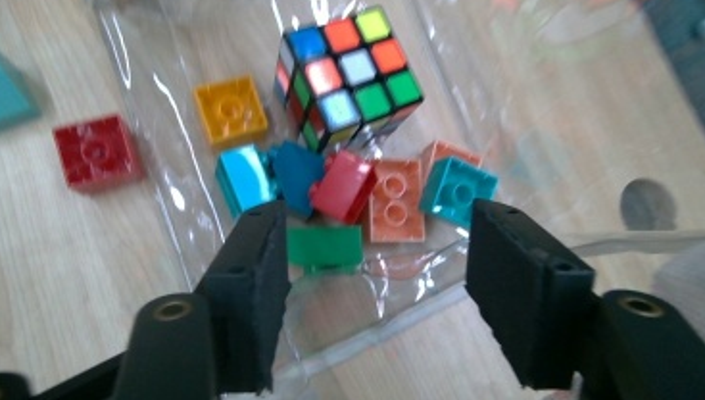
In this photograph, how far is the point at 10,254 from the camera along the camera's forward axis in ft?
0.67

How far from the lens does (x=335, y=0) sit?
27.5 cm

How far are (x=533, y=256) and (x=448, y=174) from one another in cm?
15.8

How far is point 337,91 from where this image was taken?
201 millimetres

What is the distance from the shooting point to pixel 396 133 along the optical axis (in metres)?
0.27

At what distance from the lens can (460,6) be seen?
0.30 metres

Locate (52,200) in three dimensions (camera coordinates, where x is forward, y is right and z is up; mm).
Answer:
(214, -157, -1)

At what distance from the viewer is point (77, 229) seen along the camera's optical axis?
214 millimetres

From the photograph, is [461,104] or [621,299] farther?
[461,104]

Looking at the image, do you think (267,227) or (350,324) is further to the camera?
(350,324)

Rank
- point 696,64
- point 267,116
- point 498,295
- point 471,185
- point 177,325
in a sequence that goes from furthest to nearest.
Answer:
point 696,64
point 267,116
point 471,185
point 498,295
point 177,325

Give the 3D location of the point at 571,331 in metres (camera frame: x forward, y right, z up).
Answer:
(0.072, 0.038, -0.023)

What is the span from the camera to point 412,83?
213 mm

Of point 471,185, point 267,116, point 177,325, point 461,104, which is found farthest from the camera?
point 461,104

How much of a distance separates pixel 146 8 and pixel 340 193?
16.5 cm

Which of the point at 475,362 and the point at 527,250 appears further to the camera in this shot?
the point at 475,362

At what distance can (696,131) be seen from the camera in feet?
1.09

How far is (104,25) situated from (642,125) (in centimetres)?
37.6

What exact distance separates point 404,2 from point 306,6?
0.225ft

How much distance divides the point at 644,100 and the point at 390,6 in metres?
0.21

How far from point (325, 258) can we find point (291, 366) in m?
0.07

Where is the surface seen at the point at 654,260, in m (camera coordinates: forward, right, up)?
(0.301, 0.215, -0.043)

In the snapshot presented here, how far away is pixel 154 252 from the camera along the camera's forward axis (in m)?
0.22
